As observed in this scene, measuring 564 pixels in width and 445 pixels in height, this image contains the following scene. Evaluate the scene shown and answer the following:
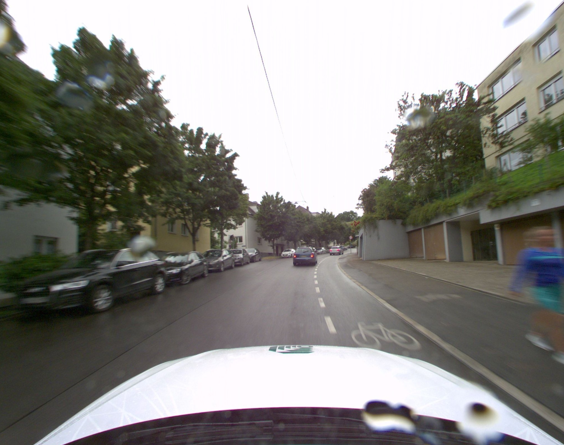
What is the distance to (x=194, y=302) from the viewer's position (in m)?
7.18

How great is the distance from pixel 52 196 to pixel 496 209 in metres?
18.1

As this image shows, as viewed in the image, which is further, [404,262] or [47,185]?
[404,262]

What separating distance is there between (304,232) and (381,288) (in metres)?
47.9

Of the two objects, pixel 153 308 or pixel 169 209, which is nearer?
pixel 153 308

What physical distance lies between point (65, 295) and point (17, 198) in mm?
5733

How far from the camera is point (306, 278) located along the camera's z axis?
11811 millimetres

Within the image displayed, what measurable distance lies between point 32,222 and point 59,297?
337 inches

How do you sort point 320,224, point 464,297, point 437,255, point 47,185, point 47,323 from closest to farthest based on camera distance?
point 47,323, point 464,297, point 47,185, point 437,255, point 320,224

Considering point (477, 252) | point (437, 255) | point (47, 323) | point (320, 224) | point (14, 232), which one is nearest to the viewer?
point (47, 323)

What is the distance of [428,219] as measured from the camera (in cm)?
1862

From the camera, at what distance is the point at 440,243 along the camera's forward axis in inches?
698

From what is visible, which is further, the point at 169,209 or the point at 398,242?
the point at 398,242

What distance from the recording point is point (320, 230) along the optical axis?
198ft

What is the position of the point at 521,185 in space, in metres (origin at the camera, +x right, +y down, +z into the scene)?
(9.81, -1.45, 11.01)

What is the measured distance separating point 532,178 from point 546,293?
478 inches

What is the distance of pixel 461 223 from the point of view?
16776 millimetres

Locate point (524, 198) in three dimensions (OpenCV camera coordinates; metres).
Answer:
(9.81, -0.94, 10.81)

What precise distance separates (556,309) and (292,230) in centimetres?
4818

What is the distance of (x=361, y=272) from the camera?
13.3 meters

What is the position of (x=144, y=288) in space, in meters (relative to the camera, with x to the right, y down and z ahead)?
(-4.34, 2.08, 8.50)

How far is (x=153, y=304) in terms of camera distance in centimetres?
722

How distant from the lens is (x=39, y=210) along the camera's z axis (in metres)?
12.4
